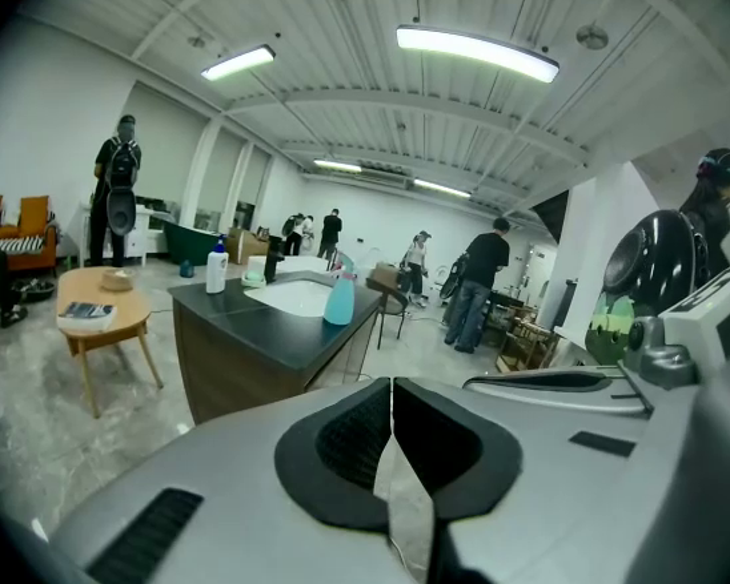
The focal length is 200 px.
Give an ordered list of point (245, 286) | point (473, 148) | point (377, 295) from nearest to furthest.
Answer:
1. point (245, 286)
2. point (377, 295)
3. point (473, 148)

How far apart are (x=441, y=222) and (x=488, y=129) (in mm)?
2365

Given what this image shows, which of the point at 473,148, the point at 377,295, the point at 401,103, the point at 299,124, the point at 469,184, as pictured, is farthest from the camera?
the point at 469,184

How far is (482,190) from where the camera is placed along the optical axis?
3.552m

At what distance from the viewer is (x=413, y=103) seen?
5.571ft

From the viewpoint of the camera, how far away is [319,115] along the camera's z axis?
2.615m

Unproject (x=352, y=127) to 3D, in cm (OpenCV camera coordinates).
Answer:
(-28.7, -280.2, 282.5)

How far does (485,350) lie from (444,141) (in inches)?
127.65

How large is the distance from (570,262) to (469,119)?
7.200 feet

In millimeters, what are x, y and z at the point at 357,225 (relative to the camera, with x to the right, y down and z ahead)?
(-190, -1566, 4586)

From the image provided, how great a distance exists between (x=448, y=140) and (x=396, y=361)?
10.330ft

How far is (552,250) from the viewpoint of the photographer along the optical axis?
3582 millimetres

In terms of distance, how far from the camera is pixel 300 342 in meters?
0.438

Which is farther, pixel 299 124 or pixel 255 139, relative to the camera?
pixel 255 139

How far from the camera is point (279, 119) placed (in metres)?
2.881

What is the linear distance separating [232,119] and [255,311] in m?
4.474

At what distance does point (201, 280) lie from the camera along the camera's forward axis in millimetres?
2415

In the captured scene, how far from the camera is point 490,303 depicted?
2503mm

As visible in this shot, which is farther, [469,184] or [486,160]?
[469,184]

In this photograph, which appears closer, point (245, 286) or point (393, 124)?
point (245, 286)

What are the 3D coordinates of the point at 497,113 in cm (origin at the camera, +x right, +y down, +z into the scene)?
(142.1, -199.5, 145.7)

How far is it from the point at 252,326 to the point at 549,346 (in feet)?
7.170

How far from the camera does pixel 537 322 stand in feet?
7.023
